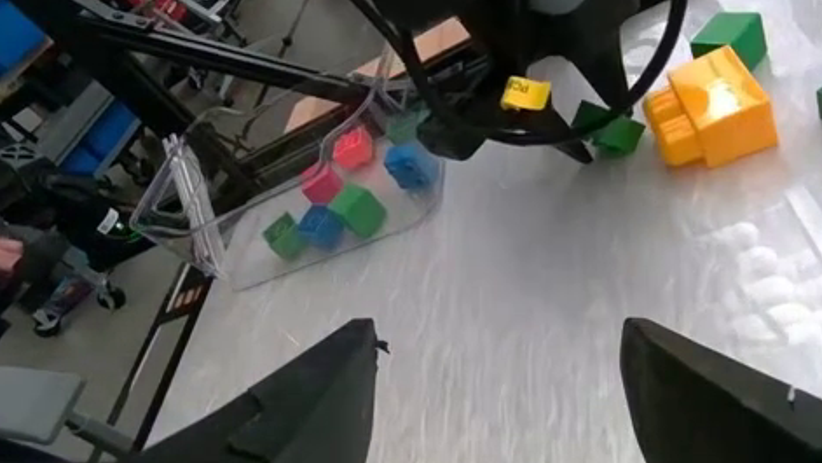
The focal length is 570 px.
To approach the red block at <323, 184> from the side facing the yellow block at <711, 119>, do I come in from the left or right, in the camera view?
Answer: right
If the camera's near clipping plane were pushed steadily outward, which of the cube at <358, 208> or the yellow block at <711, 119> would get clipped first?
Answer: the yellow block
If the aim is to nudge the cube at <358, 208> so it ends up nearer the yellow block at <711, 119>, should the gripper contact the cube at <358, 208> on its right or left side from the camera's perspective?
Answer: left
Would the lens need a shorter focus distance for the yellow block at <711, 119> than for the cube at <358, 208>?
Answer: yes
Which side of the photo, top or bottom, should a crop start from so that the yellow block at <711, 119> disappears before the cube at <358, 208>?
Answer: top
